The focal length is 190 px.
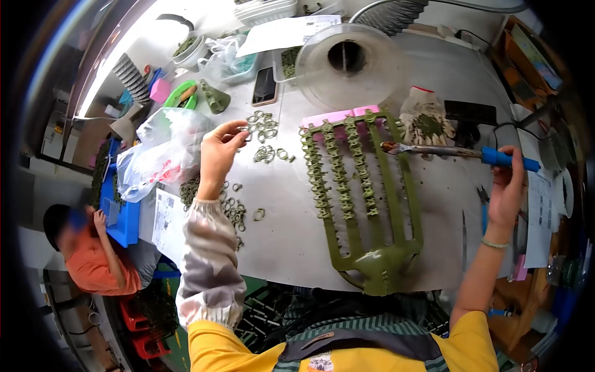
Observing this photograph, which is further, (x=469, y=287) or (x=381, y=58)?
(x=381, y=58)

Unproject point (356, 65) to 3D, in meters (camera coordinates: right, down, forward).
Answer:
(0.136, -0.350, 0.418)

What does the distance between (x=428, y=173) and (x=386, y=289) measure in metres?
0.261

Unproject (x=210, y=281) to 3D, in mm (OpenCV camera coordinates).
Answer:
(-165, 149, 275)

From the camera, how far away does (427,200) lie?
350 mm

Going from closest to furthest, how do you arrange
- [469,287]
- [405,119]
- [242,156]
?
[469,287] < [405,119] < [242,156]

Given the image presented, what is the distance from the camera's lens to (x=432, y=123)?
1.190 feet

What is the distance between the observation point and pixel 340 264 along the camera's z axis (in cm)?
32.6

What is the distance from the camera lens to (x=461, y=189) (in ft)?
1.095

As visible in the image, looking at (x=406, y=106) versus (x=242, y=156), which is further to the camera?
(x=242, y=156)

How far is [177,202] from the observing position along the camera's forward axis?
1.715 ft

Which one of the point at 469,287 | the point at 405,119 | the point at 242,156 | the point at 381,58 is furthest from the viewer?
the point at 242,156

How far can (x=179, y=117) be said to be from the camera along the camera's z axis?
376 millimetres

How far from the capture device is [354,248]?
0.323 m

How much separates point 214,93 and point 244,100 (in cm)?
9.7

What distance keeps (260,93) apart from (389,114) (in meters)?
0.494

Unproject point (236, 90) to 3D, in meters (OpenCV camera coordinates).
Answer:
(-0.232, -0.344, 0.532)

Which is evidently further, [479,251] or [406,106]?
[406,106]

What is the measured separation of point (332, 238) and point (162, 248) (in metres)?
0.584

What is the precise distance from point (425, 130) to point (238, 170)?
47.5 cm

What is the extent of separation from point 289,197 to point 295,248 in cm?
11.5

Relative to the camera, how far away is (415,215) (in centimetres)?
30.9

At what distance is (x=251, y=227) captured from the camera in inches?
17.42
